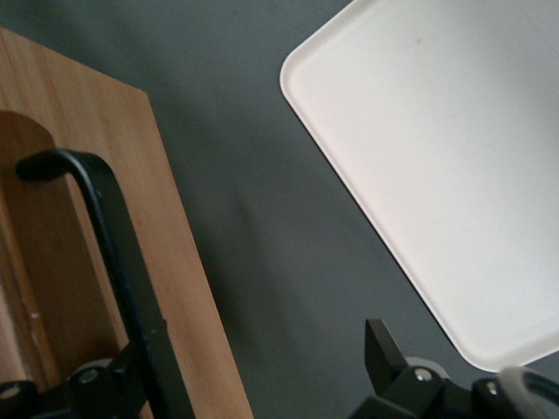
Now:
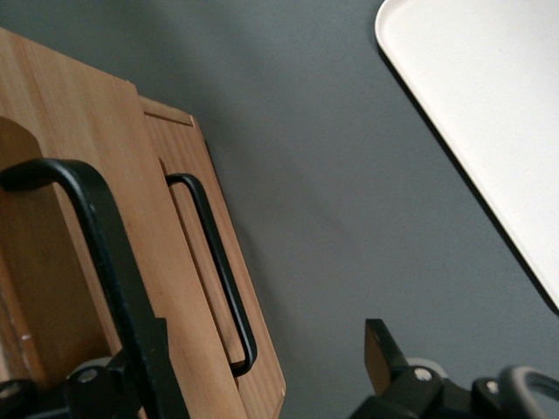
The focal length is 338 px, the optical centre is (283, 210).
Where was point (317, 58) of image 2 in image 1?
[233, 107]
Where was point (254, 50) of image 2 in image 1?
[179, 100]
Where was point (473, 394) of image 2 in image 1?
on the gripper
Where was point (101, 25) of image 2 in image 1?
hidden
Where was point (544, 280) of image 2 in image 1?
[443, 318]
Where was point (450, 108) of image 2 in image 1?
[350, 153]
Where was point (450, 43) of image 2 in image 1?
[348, 93]
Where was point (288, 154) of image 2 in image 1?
[210, 194]
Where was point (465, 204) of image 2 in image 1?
[368, 244]
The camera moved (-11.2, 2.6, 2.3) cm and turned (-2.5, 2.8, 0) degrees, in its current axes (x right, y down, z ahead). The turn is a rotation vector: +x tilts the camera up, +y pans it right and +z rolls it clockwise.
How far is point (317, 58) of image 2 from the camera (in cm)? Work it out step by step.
Match in image 1: (233, 107)
Lens distortion: small
With the camera's turn undone = (233, 107) rotated by (2.5, -2.8, 0) degrees = (215, 90)
Disparity in x = 215 - 317 = -102 px
Pixels from centre = 215 - 283 = -68 px
Depth = (focal length * move right - pixels from centre * move ahead) / disparity = (338 * (-11.2) - (-68) * 2.3) / (-102) = (-3785.6 - (-156.4)) / (-102) = -3629.2 / (-102) = 35.6 cm
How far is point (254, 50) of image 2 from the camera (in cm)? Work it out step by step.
Match in image 1: (179, 100)
Lens distortion: small
With the camera's turn undone = (179, 100) rotated by (2.5, -2.8, 0) degrees = (159, 81)
Disparity in x = 159 - 254 = -95 px
Pixels from centre = 159 - 283 = -124 px
Depth = (focal length * move right - pixels from centre * move ahead) / disparity = (338 * (-11.2) - (-124) * 2.3) / (-95) = (-3785.6 - (-285.2)) / (-95) = -3500.4 / (-95) = 36.8 cm
